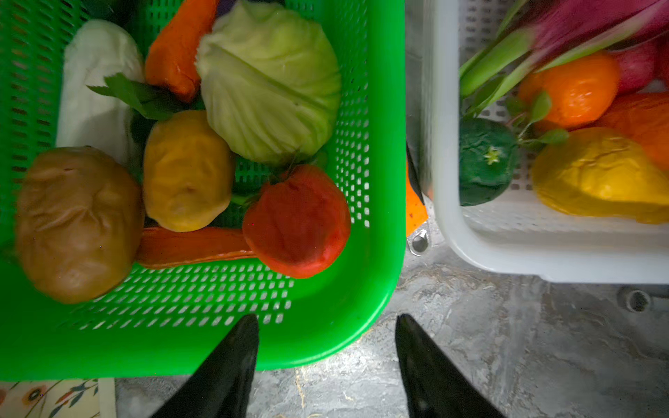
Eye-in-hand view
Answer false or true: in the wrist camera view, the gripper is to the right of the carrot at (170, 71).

true

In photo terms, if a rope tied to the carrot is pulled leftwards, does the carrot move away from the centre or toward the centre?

away from the centre

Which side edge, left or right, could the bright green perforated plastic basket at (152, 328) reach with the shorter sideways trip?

left

